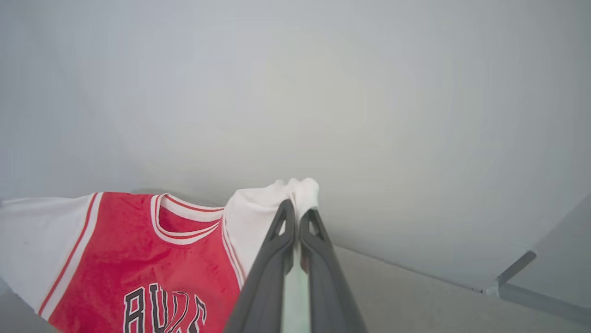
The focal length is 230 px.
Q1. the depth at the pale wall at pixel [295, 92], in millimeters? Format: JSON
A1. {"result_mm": 416}

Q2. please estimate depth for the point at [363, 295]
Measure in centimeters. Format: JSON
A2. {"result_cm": 36.2}

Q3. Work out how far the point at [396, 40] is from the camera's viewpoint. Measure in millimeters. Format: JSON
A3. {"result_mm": 316}

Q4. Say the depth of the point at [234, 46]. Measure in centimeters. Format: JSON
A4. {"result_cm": 39.9}

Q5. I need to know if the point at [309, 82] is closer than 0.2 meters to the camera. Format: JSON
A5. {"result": false}

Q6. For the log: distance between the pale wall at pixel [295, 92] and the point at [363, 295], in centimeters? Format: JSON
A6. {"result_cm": 35.7}

